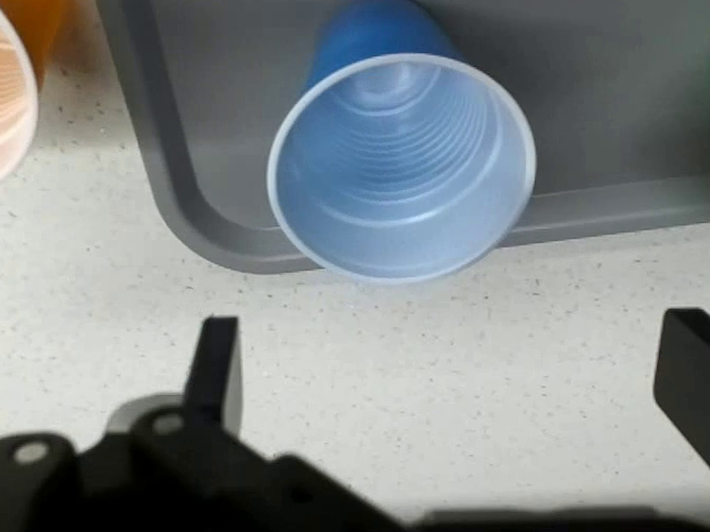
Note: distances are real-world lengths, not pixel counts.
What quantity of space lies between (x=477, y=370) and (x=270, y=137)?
0.207m

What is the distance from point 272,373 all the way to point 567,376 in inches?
7.35

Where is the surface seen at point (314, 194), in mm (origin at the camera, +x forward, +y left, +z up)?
(306, 17, 28)

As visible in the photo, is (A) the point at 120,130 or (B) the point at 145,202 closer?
(A) the point at 120,130

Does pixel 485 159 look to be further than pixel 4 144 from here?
Yes

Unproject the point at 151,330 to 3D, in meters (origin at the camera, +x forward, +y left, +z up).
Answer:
(0.461, 0.123, -0.039)

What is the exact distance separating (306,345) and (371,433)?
90 millimetres

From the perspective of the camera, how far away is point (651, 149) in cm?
40.8

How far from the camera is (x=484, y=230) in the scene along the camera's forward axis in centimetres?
29.3

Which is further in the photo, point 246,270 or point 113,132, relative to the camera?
point 246,270

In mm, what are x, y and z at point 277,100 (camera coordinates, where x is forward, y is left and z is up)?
(377, 38, 81)

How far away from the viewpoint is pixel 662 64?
0.381m

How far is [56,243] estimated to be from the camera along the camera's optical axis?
1.377 ft

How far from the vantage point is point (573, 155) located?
1.333 ft

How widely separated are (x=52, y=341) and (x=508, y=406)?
0.293m

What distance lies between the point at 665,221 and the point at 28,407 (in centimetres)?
39.8

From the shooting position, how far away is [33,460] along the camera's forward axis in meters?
0.103

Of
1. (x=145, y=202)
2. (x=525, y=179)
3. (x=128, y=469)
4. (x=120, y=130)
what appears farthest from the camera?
(x=145, y=202)

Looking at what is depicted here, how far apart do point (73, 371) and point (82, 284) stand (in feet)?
0.229

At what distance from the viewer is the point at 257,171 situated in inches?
15.70

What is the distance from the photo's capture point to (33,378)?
0.477 metres

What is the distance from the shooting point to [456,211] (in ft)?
1.018

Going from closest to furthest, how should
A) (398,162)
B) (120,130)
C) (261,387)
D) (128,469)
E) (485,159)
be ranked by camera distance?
1. (128,469)
2. (485,159)
3. (398,162)
4. (120,130)
5. (261,387)
